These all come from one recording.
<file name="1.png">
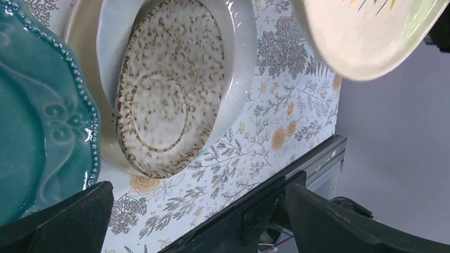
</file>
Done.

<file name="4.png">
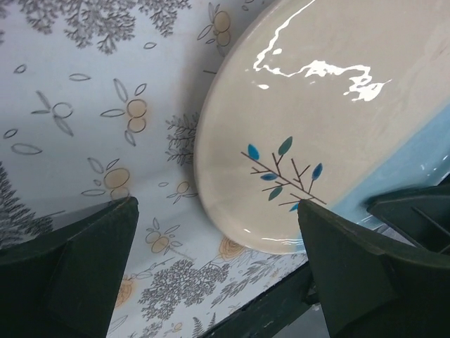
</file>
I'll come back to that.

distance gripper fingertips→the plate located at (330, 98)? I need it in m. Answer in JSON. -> {"answer_m": 0.096}
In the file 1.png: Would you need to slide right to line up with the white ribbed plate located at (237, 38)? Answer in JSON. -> {"answer": true}
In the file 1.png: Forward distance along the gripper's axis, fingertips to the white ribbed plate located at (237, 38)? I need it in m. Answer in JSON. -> {"answer_m": 0.204}
